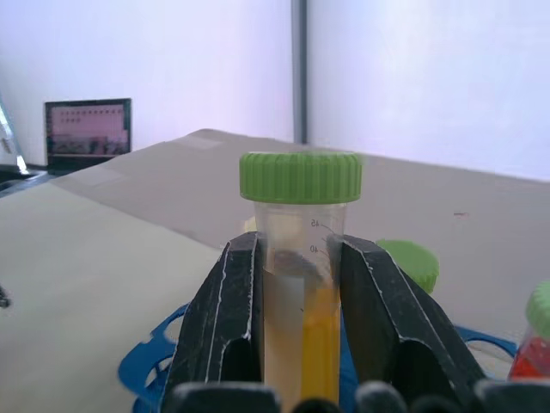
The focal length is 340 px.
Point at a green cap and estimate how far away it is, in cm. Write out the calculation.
Location: (308, 178)
Endpoints: (240, 178), (361, 178)
Size in the image = 361 - 240 = 121 px
Physical size: about 3.1 cm
Distance = focal length * physical size / size in the image = 340 * 3.1 / 121 = 8.7 cm
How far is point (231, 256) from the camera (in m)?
0.08
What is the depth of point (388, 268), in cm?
7.5
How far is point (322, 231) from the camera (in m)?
0.09
